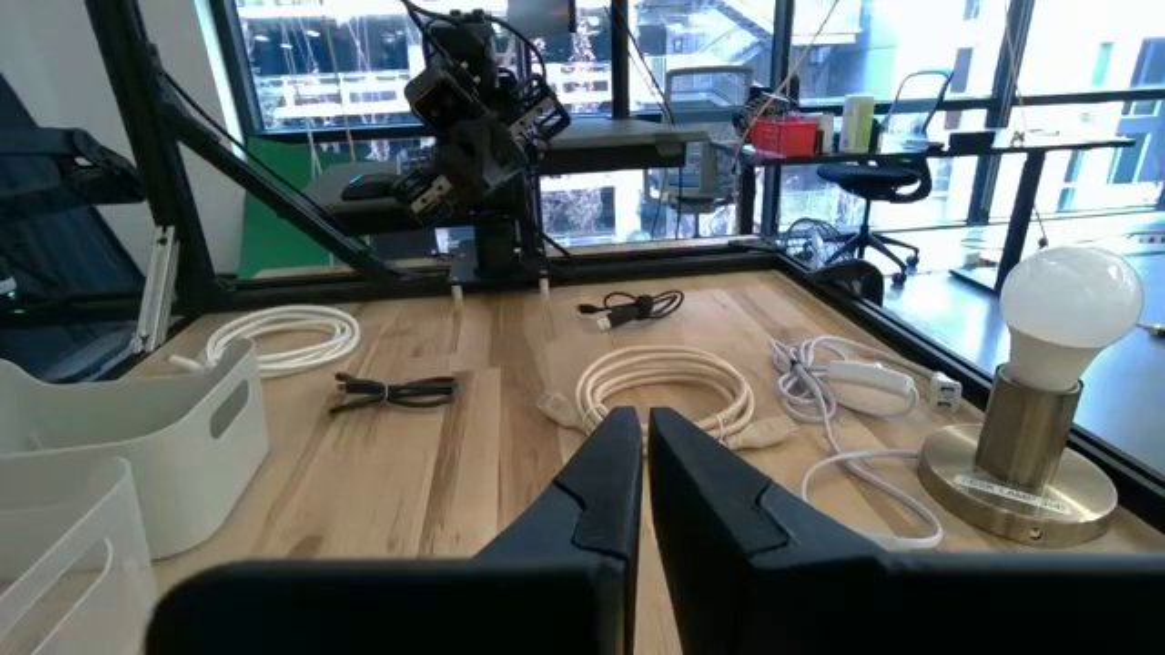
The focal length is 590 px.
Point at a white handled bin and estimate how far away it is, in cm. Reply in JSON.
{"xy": [179, 424], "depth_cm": 31.4}
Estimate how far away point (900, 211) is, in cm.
384.1
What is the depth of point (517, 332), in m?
0.628
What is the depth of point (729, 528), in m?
0.063
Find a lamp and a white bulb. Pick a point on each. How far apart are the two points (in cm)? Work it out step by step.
Lamp: at (1016, 484), depth: about 33.8 cm
White bulb: at (1074, 292), depth: about 29.4 cm
Offset across the image: about 10.9 cm
Depth offset = 33.8 - 29.4 = 4.4 cm
Total distance = sqrt(offset across the image^2 + depth offset^2) = sqrt(10.9^2 + 4.4^2) = 11.8 cm
